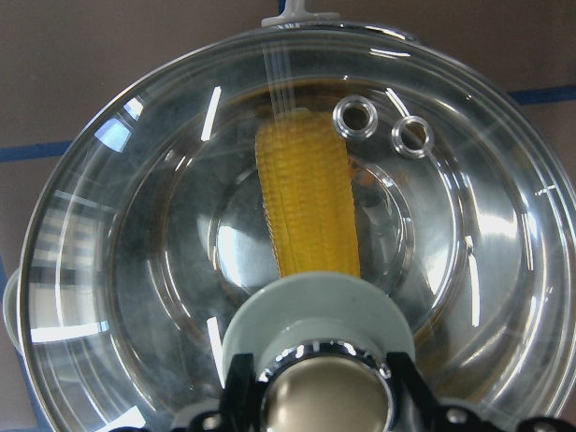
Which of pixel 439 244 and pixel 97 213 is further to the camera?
pixel 439 244

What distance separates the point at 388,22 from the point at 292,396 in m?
0.25

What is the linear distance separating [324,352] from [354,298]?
3.0cm

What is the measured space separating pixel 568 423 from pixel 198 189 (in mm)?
212

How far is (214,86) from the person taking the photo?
190 millimetres

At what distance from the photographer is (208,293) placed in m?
0.28

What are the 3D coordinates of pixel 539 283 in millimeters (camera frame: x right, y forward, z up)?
(120, 205, -32)

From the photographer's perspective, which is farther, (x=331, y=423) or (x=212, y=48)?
(x=212, y=48)

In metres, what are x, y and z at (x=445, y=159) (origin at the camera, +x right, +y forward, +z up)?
(0.085, 0.234, 0.031)

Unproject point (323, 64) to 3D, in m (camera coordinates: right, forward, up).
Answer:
(0.015, 0.188, 0.066)

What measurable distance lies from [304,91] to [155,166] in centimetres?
8.2

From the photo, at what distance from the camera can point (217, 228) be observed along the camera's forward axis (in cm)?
28.3

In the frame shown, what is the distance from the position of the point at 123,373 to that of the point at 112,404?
0.053 feet

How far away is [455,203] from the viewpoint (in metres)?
0.26

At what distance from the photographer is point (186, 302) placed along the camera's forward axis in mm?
276

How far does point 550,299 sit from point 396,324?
3.63 inches

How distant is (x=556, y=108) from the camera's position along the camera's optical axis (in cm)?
30.1

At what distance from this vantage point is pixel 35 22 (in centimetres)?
28.5

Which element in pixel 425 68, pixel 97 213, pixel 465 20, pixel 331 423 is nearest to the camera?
pixel 331 423

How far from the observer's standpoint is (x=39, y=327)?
18.9cm

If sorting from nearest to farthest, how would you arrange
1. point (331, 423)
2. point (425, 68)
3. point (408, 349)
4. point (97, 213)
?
1. point (331, 423)
2. point (408, 349)
3. point (425, 68)
4. point (97, 213)

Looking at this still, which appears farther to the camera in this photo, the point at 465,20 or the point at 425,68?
the point at 465,20

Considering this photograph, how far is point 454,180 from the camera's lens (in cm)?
24.3
